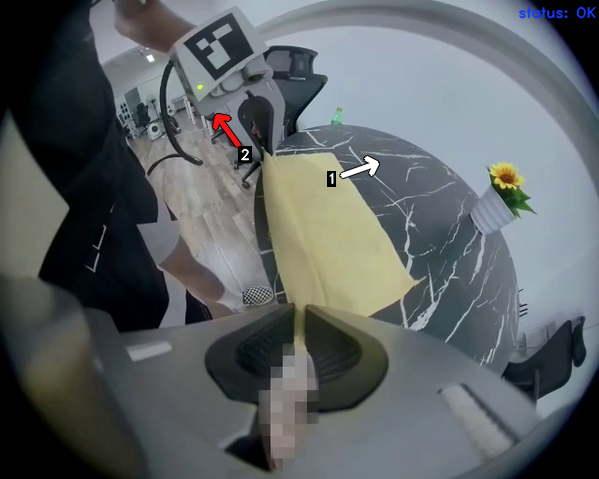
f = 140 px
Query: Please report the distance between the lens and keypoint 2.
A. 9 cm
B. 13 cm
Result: B. 13 cm
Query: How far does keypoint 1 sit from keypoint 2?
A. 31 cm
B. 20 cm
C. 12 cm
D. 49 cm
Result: A. 31 cm
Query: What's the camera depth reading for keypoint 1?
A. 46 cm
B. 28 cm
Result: B. 28 cm
